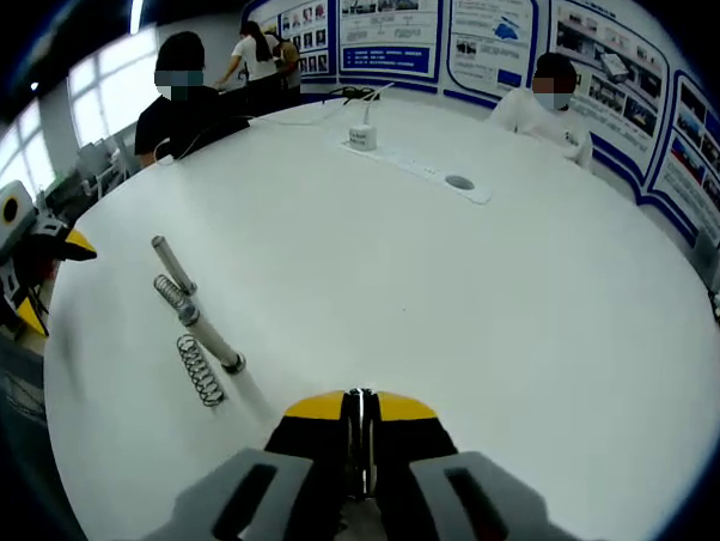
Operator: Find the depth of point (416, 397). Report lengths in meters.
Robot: ~0.127 meters.
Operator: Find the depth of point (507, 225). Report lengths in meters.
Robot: ~0.243 meters.
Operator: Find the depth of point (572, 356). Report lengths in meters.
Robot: ~0.134 meters.
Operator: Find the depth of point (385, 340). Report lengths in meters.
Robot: ~0.154 meters.
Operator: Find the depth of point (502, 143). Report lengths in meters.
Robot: ~0.498 meters.
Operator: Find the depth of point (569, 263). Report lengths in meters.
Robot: ~0.204 meters.
